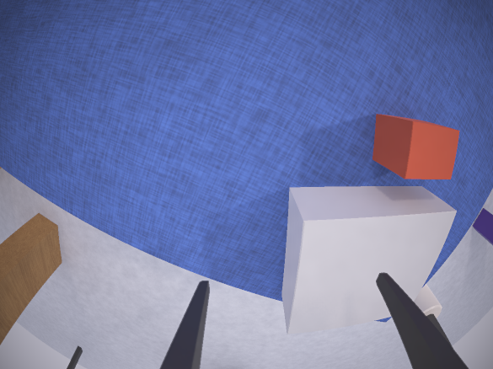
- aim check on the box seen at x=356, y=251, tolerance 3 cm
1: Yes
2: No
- 2
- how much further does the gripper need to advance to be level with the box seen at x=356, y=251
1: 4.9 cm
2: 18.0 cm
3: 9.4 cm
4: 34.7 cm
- 1
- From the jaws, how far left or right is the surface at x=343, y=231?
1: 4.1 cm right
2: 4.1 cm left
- 1
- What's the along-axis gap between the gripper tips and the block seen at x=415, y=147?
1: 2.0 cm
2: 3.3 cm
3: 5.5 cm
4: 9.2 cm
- 3
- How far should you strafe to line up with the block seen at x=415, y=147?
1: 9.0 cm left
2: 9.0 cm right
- 2
